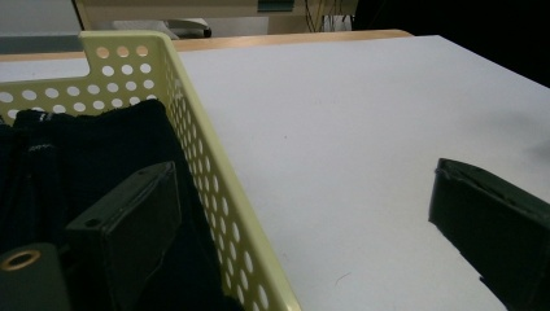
### does the camera sit more than 20 inches from the black cloth seen at 84,149
Answer yes or no.
no

### i need the depth for point 196,156
A rough figure will do.
roughly 7 inches

### Which is closer to the camera if you compare point 256,201 and the basket wall seen at 195,110?
the basket wall seen at 195,110

### I want to know how far point 46,187 is from the camera. A rough figure will do.
roughly 6 inches

### depth of point 500,118
A rough figure will do.
roughly 15 inches

### Estimate the real-world distance between the black cloth seen at 84,149 and the basket wall seen at 195,110. A rough figure will do.
roughly 4 inches

